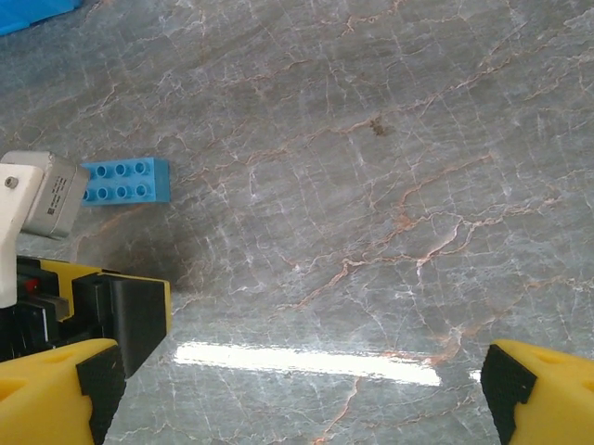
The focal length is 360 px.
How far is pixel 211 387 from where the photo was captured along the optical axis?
271mm

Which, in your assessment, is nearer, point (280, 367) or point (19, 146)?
point (280, 367)

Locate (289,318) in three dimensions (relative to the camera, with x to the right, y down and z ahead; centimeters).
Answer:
(-0.8, 7.0, 25.6)

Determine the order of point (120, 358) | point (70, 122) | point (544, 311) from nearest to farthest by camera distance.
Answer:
point (120, 358) → point (544, 311) → point (70, 122)

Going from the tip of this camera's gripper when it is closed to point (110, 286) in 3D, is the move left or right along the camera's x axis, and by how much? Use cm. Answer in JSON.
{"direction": "left", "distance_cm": 10.2}

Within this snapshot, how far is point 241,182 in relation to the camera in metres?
0.26

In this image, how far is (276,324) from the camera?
0.847 ft

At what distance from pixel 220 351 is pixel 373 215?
0.493 ft

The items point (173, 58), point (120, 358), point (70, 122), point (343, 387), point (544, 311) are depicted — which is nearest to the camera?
point (120, 358)

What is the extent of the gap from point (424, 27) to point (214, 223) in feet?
0.64

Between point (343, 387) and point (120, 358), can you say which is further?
point (343, 387)

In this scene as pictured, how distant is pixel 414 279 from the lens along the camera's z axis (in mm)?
236

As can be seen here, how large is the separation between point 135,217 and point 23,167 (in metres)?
0.12

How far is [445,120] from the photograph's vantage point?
0.23 meters

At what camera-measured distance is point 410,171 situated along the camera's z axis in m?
0.23

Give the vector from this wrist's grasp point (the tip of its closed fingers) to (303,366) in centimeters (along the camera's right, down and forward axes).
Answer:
(0.1, 6.8, 16.1)

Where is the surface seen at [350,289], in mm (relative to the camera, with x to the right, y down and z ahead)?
(34, 48, 246)

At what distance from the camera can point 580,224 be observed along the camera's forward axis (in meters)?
0.21

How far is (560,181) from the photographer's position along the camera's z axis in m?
0.22

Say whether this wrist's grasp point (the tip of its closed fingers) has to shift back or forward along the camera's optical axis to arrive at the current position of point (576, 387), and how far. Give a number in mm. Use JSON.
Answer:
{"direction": "back", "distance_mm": 27}

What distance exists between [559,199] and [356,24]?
0.555ft

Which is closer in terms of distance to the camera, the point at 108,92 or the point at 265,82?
the point at 265,82

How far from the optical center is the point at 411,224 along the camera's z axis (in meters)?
0.24

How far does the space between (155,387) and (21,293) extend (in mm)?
146

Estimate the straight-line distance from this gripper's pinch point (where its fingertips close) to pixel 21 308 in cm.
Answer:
15.0

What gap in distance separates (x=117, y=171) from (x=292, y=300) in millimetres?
155

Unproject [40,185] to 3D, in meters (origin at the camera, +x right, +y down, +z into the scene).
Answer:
(-0.125, -0.016, 0.173)
